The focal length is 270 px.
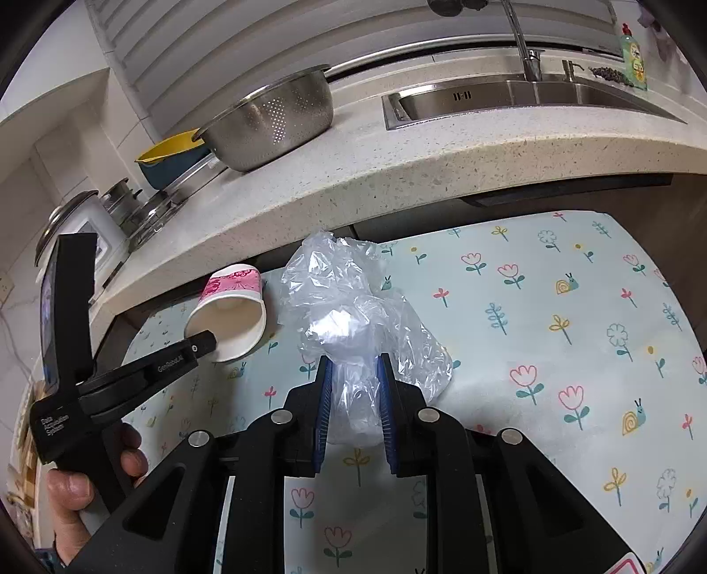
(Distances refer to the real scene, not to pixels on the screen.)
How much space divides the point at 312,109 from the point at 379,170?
259mm

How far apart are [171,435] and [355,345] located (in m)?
0.20

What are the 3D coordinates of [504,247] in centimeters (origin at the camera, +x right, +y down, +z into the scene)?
(11.2, -3.7, 18.1)

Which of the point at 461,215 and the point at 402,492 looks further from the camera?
the point at 461,215

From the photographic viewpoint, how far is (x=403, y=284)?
197mm

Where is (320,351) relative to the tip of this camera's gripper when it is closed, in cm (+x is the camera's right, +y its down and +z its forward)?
(-1.8, -1.0, 0.3)

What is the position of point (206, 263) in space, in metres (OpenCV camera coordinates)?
(-0.166, -0.038, 0.273)

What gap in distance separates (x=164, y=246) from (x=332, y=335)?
1.181 feet

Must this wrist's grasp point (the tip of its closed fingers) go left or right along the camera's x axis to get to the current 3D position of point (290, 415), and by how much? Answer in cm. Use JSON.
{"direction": "left", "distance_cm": 2.0}

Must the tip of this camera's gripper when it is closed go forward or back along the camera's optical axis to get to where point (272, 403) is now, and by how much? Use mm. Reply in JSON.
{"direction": "forward", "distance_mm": 41}

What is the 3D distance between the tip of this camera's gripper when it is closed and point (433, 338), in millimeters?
49

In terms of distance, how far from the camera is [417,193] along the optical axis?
0.20 metres

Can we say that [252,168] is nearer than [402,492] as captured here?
No

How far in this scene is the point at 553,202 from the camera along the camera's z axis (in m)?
0.19

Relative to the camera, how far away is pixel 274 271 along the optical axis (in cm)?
27.9

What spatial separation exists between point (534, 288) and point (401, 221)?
0.411 feet

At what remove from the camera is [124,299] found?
34.0 cm

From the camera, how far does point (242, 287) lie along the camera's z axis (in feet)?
0.66

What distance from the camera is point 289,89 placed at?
0.30m

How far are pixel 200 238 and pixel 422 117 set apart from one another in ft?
1.82

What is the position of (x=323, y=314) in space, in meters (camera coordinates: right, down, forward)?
(-0.016, 0.008, 0.135)

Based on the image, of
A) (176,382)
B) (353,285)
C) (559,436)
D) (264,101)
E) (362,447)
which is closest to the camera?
(559,436)

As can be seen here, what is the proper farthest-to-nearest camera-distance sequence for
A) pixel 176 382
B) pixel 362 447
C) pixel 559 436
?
pixel 176 382 > pixel 362 447 > pixel 559 436

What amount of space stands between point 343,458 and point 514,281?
15.0 centimetres

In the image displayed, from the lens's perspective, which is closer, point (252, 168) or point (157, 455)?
point (157, 455)

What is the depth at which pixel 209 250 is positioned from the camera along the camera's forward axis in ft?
0.85

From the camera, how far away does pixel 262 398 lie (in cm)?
17.7
